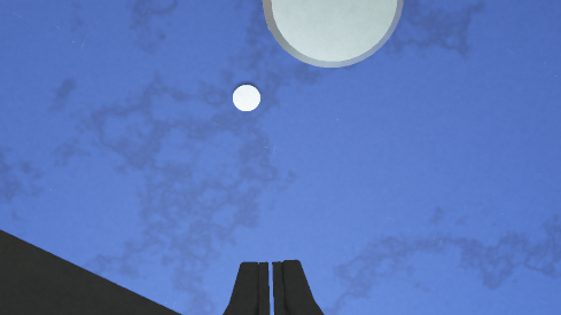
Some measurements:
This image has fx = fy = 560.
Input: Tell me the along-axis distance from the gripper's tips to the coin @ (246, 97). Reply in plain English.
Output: 25.8cm forward.
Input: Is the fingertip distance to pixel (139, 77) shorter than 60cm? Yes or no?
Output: Yes
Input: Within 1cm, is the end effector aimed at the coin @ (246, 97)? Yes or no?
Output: No
